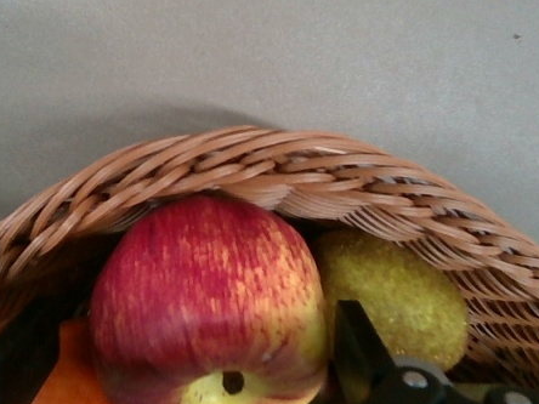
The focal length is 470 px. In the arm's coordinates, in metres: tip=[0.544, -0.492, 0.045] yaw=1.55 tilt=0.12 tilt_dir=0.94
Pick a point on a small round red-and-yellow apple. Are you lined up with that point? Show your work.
Small round red-and-yellow apple: pixel (208, 320)
Spot straight below the gripper: (197, 327)
Gap right in the image ≈ 0.002 m
Gap up in the image ≈ 0.027 m
Image right, in the arm's axes = (cos(yaw), sin(yaw)) = (cos(1.55), sin(1.55)) = (0.021, 1.000)
Image up, in the arm's axes = (-sin(yaw), cos(yaw)) = (-1.000, 0.021)
Move = gap right × image right + gap up × image up = 0.002 × (0.021, 1.000) + 0.027 × (-1.000, 0.021) = (-0.027, 0.003) m
Goal = tip + move = (0.544, -0.492) + (-0.027, 0.003) = (0.517, -0.489) m
Distance to move = √((-0.027)² + 0.003²) = 0.027 m
Lined up (within 0.02 m)? 0.027 ≥ 0.02, so no
